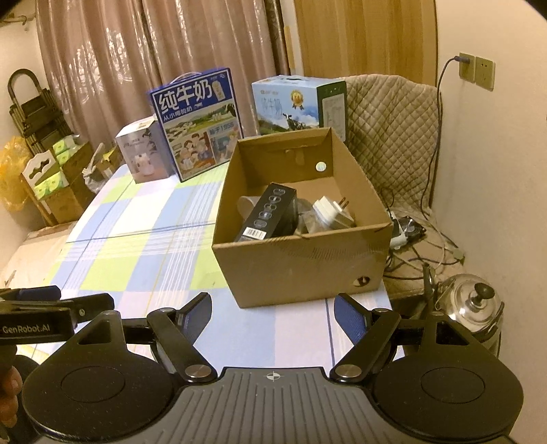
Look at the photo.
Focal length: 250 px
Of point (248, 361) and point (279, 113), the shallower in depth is point (248, 361).
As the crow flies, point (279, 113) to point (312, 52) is 25.1 cm.
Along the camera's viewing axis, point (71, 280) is 47.2 cm out.
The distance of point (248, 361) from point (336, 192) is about 39.9 cm.
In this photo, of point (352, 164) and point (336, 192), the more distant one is point (336, 192).
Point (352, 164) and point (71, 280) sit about 66.5 cm from each other.
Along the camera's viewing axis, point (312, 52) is 65.6 cm out.
